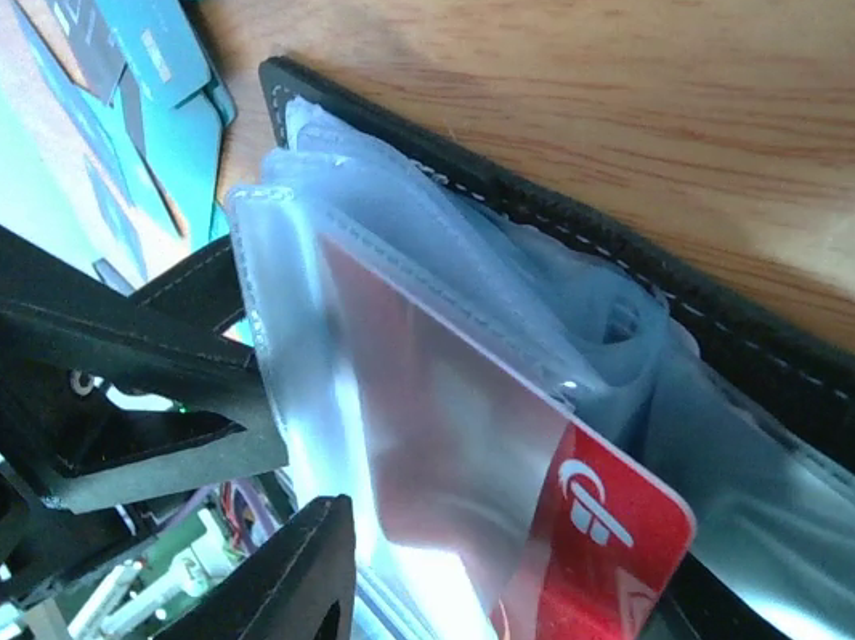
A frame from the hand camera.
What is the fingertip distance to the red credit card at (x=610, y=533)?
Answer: 3.8 centimetres
